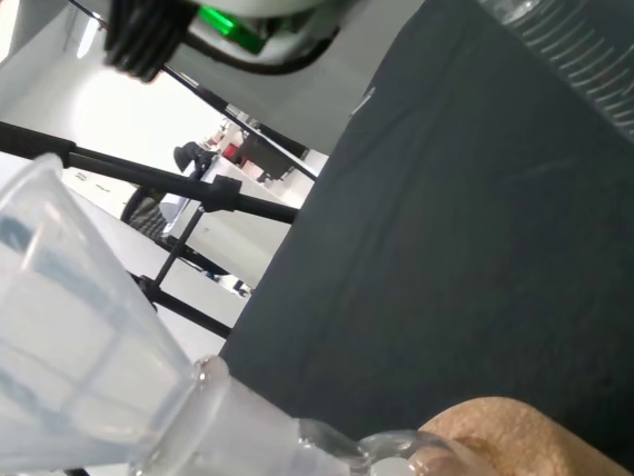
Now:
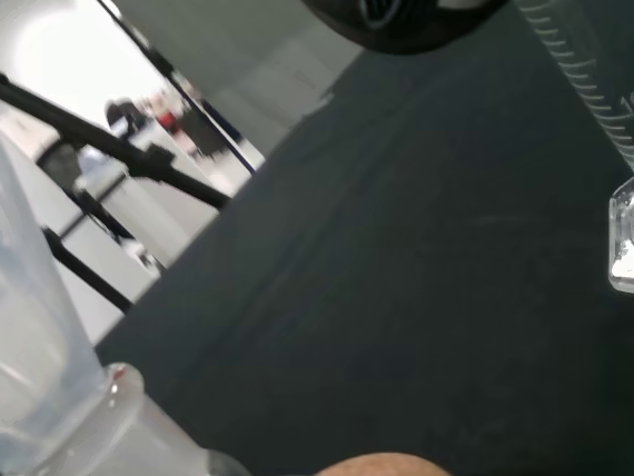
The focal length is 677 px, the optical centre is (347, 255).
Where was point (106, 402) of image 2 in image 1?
[197, 388]
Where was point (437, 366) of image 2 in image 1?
[514, 317]
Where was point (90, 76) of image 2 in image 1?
[154, 129]
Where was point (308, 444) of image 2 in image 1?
[408, 416]
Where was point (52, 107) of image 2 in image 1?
[122, 163]
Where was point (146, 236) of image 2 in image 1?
[235, 267]
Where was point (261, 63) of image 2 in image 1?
[306, 76]
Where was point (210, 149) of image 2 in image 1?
[278, 171]
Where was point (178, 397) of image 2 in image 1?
[286, 401]
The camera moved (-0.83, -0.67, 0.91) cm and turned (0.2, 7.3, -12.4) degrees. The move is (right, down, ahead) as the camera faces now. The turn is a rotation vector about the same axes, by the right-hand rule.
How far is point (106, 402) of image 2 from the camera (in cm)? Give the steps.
Match in image 1: (197, 388)
Lens distortion: small
With the camera's turn undone = (197, 388) rotated by (-0.2, -7.3, 12.4) degrees = (77, 350)
Parallax in y = 350 − 402 = -52 px
Pixels from centre = 350 − 255 = 95 px
Depth = (focal length × move down − pixels from centre × move ahead) / parallax = (677 × (-0.67) − 95 × 0.91) / (-52) = (-453.59 − 86.45) / (-52) = -540.04 / (-52) = 10.4 cm
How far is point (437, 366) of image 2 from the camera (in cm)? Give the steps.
Match in image 1: (514, 317)
Lens distortion: small
With the camera's turn undone = (514, 317) rotated by (-0.2, -7.3, 12.4) degrees = (409, 343)
Parallax in x = 409 − 437 = -28 px
Pixels from centre = 409 − 347 = 62 px
Depth = (focal length × move right − pixels from centre × move ahead) / parallax = (677 × (-0.83) − 62 × 0.91) / (-28) = (-561.91 − 56.42) / (-28) = -618.33 / (-28) = 22.1 cm
